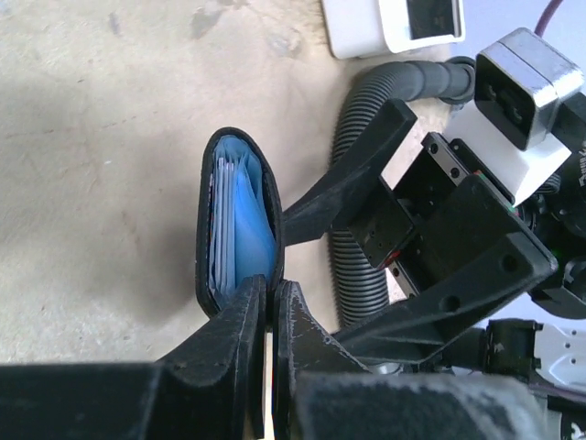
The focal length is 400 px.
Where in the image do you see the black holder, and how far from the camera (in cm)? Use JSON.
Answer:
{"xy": [203, 238], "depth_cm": 14.2}

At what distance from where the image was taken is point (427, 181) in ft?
0.784

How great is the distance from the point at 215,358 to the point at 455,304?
0.494ft

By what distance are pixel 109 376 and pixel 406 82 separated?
0.429m

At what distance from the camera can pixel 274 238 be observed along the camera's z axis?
0.156 metres

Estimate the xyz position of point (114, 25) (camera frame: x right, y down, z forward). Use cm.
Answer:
(-9.5, -10.4, 20.9)

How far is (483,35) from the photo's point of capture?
689 mm

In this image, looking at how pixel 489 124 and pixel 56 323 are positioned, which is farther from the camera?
pixel 489 124

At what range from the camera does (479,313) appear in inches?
7.61

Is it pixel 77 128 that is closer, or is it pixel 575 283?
pixel 77 128

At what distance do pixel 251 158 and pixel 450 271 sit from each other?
0.432ft

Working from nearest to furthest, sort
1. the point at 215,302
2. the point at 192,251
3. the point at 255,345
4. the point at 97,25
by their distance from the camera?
the point at 255,345 → the point at 215,302 → the point at 97,25 → the point at 192,251

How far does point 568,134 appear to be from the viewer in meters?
0.176

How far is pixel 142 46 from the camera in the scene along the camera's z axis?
0.728ft

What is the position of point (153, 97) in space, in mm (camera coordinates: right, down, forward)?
(-81, -71, 228)

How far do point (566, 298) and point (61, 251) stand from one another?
315 millimetres

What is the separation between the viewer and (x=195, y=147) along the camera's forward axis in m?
0.251

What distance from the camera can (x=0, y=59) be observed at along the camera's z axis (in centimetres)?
16.9
